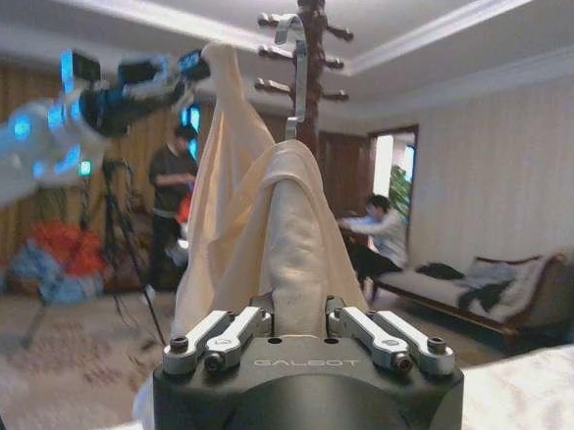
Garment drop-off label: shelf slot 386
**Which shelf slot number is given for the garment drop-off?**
The garment drop-off is shelf slot 386.

**distance camera pixel [543, 299]**
2.71 meters

**Need to know the nearer one: pixel [57, 348] or pixel [484, 6].**
Pixel [57, 348]

**closer one? pixel [454, 20] / the wooden coat stand at [312, 18]**
The wooden coat stand at [312, 18]

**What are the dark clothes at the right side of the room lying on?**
The dark clothes are lying on the long couch by the wall.

**Is pixel [468, 315] more distant from the camera than 2 meters?**
Yes

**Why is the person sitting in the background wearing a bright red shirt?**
The shirt is actually light-coloured, not red.

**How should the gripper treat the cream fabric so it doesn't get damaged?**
Grip it gently and lift it slowly so the fabric doesn't snag or stretch.

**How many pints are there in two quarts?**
Four pints.

